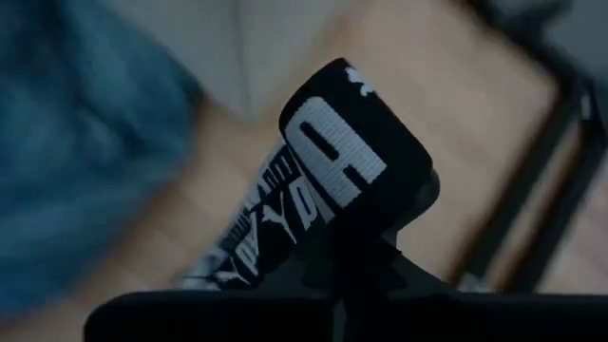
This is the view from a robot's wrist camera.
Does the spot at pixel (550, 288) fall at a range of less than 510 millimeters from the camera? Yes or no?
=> Yes
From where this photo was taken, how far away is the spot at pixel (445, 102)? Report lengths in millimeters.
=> The depth is 343 millimeters.
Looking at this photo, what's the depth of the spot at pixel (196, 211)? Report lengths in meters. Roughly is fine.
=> The camera is 0.28 meters from the spot at pixel (196, 211).
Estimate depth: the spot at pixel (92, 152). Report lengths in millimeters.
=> Maybe 222 millimeters.
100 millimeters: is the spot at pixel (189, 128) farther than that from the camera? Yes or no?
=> Yes
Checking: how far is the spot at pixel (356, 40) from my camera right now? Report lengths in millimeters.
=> 337 millimeters, roughly.
